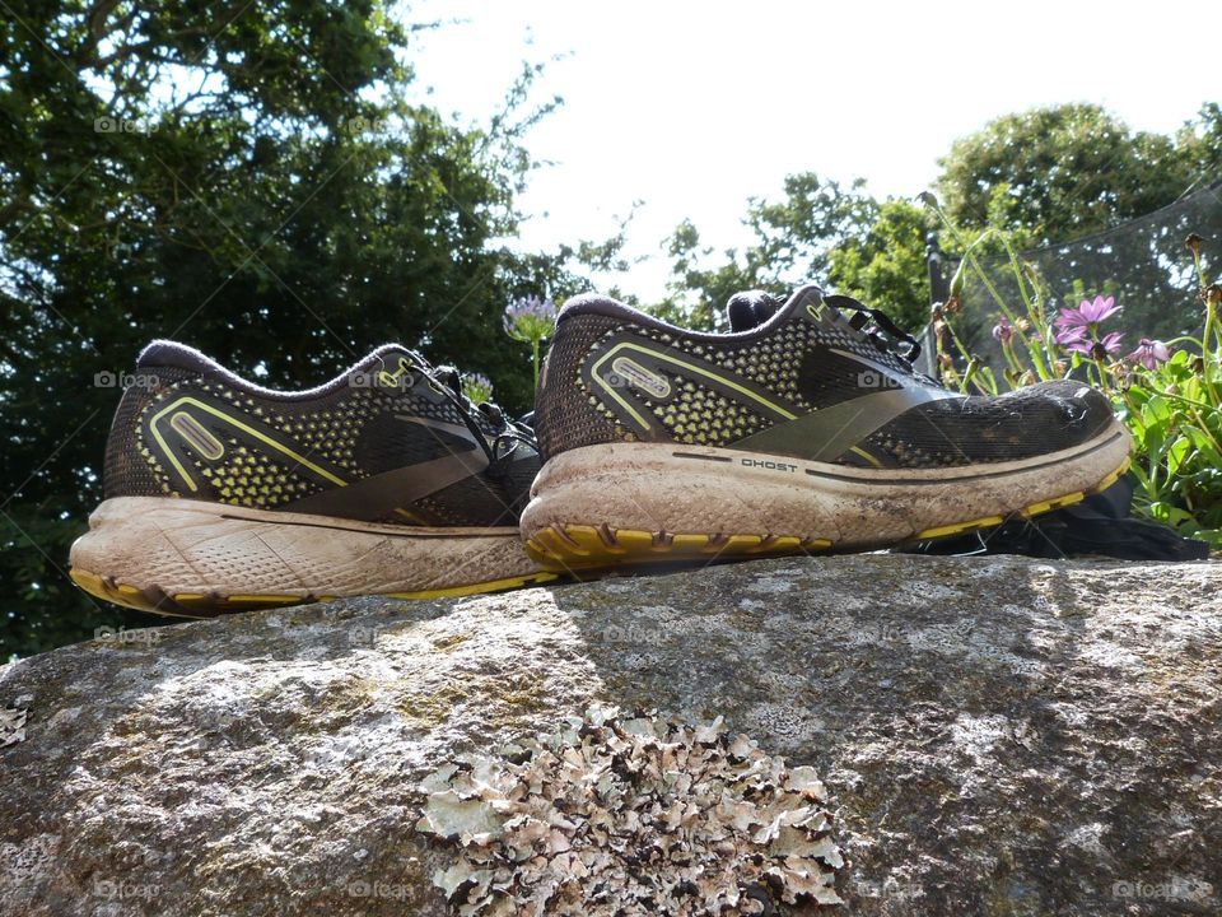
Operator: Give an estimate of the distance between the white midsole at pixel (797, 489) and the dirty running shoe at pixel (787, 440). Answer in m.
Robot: It's about 0.025 m.
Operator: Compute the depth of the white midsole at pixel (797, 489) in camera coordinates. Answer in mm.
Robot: Maybe 586 mm.
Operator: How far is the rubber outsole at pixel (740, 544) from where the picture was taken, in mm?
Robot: That's 577 mm.
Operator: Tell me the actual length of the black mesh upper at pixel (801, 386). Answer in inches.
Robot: It's 10.9 in long.
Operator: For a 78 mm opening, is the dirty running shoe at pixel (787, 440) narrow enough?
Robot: No
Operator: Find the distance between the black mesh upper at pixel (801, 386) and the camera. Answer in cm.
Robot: Looks like 60.0 cm.
